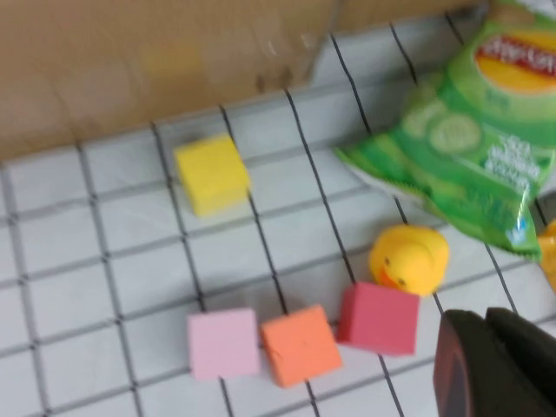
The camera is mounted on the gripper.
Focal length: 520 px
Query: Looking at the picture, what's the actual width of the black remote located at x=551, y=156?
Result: No black remote visible.
Query: Does this frame include the toy blocks?
Result: Yes.
